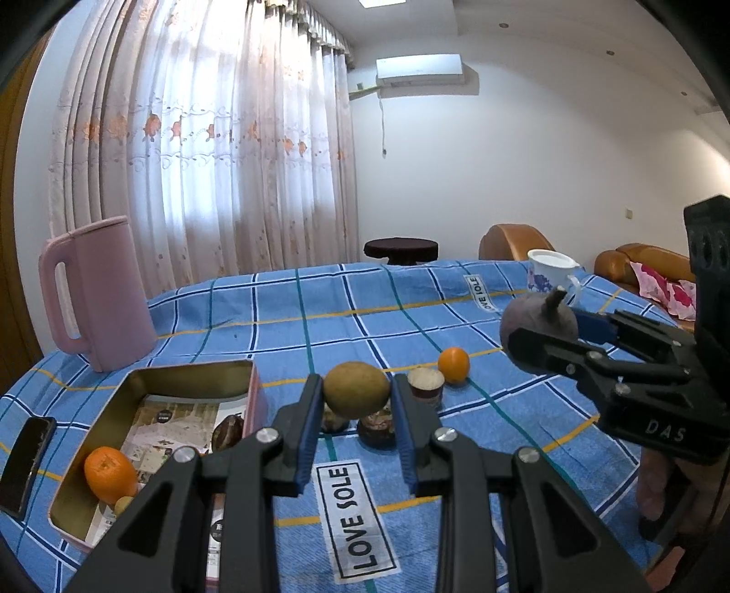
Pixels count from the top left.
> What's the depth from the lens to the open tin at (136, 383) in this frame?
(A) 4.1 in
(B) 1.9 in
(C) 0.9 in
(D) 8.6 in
D
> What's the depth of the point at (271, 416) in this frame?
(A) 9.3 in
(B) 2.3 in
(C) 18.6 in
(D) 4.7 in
A
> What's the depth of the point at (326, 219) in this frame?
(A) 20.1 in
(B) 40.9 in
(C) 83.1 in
C
